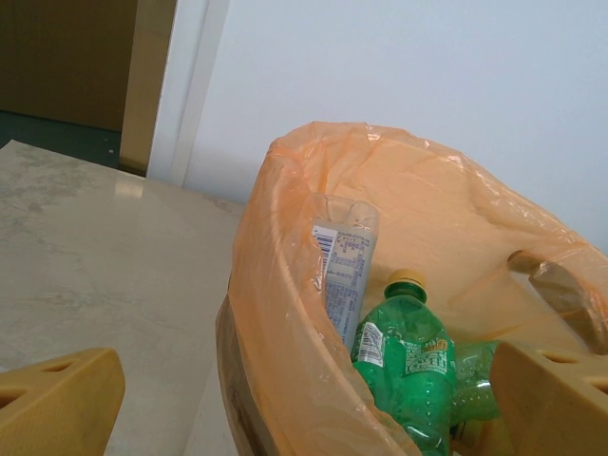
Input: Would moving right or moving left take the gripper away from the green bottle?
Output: left
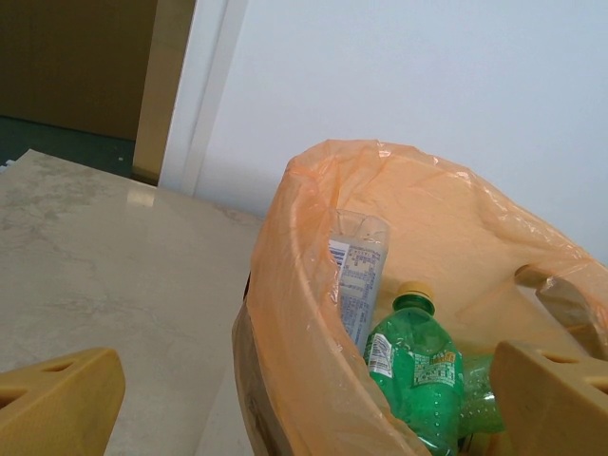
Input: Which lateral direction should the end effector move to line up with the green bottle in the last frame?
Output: right
